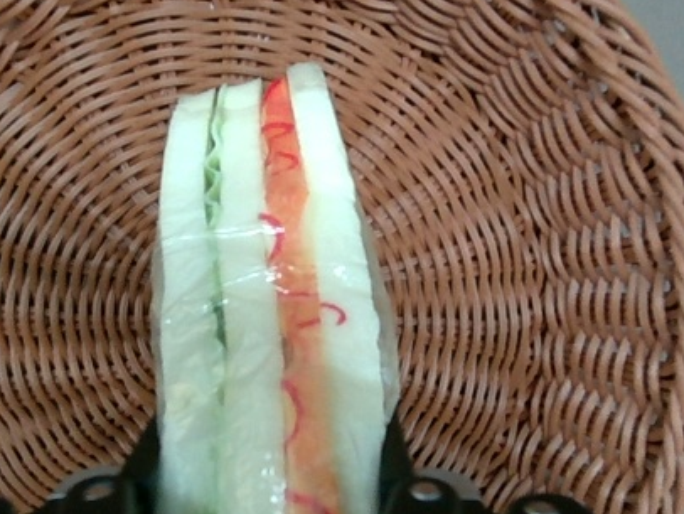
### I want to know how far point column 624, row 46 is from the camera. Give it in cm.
It's roughly 17.8 cm from the lens.

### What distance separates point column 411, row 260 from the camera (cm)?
22.3 cm or so.

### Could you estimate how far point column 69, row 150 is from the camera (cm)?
21.3 cm, roughly.

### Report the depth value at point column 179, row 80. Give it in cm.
21.2 cm from the camera.

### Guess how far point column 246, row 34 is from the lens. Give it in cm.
Approximately 21.3 cm.

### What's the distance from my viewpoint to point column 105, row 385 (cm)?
Estimated at 22.4 cm.

